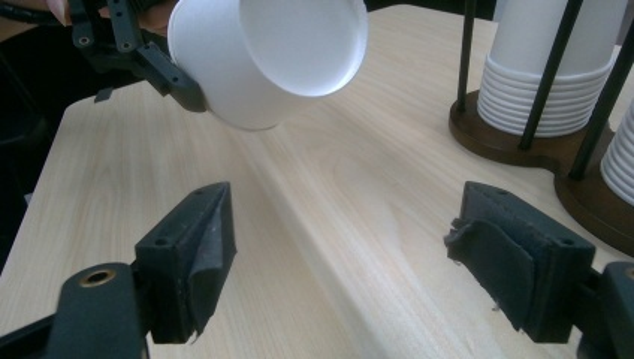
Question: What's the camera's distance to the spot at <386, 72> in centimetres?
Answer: 38.4 centimetres

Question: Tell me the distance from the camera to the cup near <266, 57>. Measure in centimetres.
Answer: 11.7 centimetres

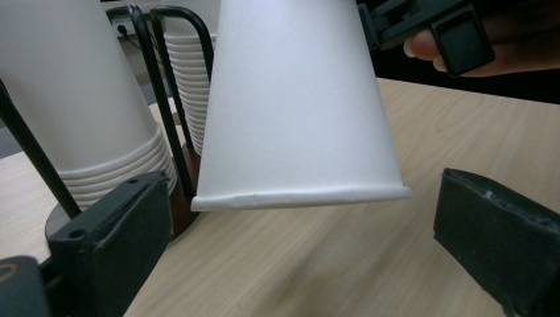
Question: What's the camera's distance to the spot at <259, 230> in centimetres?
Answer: 18.7 centimetres

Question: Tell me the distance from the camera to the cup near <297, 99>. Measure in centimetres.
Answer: 8.6 centimetres

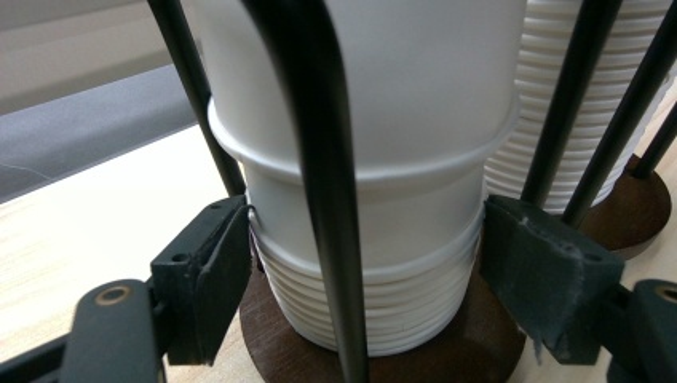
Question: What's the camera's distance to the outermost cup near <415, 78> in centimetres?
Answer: 5.0 centimetres

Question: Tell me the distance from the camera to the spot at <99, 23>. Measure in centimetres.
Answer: 108.1 centimetres

